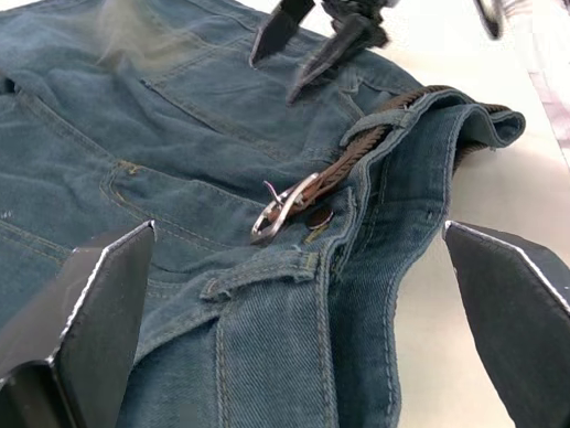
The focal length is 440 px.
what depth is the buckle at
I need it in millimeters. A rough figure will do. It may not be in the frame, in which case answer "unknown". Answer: It's about 231 millimeters away.
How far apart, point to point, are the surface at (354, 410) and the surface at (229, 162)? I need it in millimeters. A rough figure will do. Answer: Roughly 170 millimeters.
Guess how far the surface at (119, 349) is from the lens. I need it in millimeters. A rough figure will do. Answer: That's 77 millimeters.
